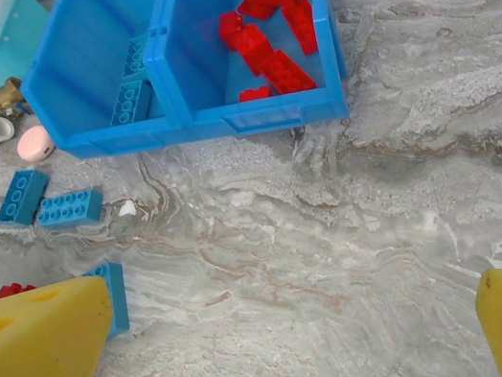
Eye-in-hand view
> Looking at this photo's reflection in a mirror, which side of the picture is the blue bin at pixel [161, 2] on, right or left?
right
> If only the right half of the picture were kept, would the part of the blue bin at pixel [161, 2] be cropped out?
yes
